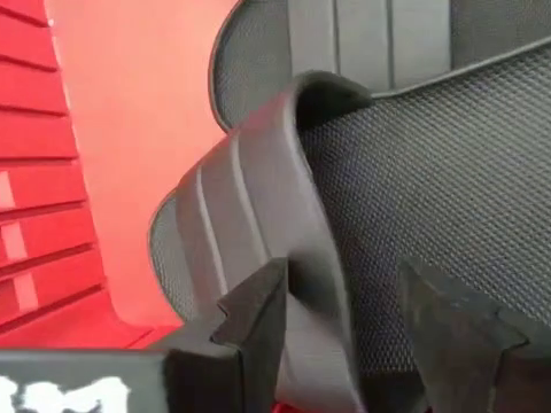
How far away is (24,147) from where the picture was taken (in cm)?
25.0

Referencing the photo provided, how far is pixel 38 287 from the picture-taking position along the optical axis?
0.794 ft

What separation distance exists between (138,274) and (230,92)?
0.145m

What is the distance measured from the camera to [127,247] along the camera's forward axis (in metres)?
0.271

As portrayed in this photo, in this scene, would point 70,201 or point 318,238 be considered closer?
point 318,238

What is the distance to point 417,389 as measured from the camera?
4.64 inches

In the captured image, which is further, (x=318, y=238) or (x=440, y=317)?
(x=318, y=238)

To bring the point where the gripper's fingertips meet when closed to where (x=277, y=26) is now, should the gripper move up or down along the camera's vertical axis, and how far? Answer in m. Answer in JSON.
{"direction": "up", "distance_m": 0.114}

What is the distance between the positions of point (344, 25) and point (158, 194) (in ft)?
0.535

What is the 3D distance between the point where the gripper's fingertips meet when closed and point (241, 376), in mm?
56

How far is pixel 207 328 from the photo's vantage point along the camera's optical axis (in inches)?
2.50

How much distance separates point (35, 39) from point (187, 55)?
0.374 ft

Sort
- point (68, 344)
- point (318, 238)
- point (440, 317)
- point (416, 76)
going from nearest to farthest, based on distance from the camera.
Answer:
point (440, 317), point (318, 238), point (416, 76), point (68, 344)

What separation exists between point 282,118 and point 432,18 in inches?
3.31

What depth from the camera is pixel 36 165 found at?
255 millimetres

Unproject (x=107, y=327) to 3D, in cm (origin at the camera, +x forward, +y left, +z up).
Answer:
(26.7, 11.7, -8.5)

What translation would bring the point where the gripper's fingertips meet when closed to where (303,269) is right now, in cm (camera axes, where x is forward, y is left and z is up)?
(0.4, 1.1, 0.0)

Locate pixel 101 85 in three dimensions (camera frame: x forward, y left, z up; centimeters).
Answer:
(26.5, 11.9, 8.4)

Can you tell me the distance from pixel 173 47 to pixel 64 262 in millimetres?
160

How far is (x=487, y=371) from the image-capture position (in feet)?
0.192

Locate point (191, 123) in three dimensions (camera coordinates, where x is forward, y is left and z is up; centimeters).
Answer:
(24.4, 5.4, 5.4)

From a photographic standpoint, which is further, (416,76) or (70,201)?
(70,201)

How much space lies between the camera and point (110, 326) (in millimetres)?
269

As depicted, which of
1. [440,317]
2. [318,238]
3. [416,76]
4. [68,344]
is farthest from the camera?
[68,344]

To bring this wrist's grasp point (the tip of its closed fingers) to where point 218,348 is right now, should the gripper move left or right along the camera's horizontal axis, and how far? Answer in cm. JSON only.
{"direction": "left", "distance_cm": 2.8}

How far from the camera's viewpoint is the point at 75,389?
3.6 cm

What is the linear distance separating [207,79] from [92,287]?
6.60 inches
